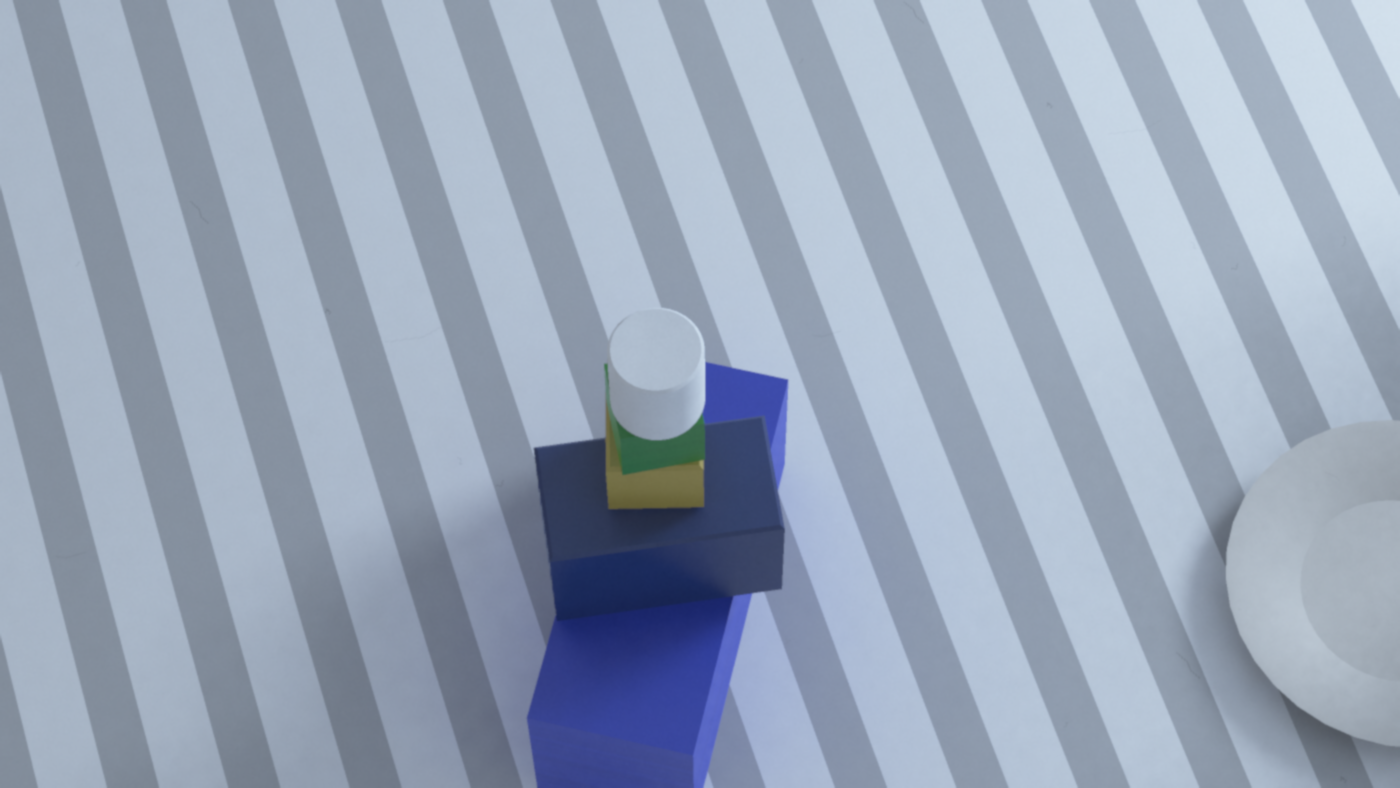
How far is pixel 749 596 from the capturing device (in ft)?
4.230

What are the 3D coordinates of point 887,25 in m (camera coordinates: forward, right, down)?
(1.420, 0.083, -0.162)

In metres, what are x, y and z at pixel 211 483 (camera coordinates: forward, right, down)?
(1.323, -0.201, 0.037)

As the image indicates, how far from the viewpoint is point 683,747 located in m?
1.189

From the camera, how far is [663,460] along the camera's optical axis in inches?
44.52

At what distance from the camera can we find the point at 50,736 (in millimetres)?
1275

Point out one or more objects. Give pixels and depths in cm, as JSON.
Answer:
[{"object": "block", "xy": [662, 540], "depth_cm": 116.1}]

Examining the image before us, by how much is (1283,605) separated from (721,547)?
255 millimetres

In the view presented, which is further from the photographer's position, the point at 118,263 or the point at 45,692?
the point at 118,263

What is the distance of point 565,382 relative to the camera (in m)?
1.343

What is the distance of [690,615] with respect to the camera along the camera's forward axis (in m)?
1.212

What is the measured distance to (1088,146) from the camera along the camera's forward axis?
54.81 inches

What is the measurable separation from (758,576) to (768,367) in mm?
165

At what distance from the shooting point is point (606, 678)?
120.1 cm

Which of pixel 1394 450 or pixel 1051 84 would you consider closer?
pixel 1394 450

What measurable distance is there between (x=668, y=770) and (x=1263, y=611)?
0.254 m

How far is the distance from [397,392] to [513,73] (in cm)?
16.2
